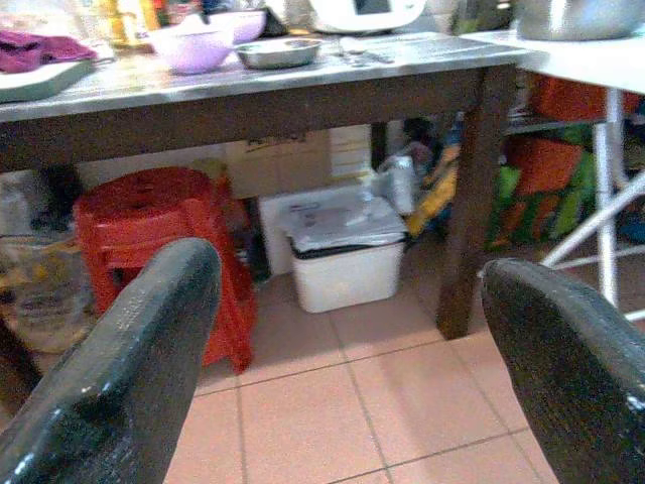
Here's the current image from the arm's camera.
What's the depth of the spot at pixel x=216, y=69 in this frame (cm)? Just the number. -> 72.1
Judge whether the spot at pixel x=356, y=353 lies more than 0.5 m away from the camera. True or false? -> true
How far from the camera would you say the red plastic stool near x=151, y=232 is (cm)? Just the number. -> 84.1
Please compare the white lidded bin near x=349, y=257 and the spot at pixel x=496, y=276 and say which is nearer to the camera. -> spot at pixel x=496, y=276
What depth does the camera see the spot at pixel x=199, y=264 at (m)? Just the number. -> 0.088
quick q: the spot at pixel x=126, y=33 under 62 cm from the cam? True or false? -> false
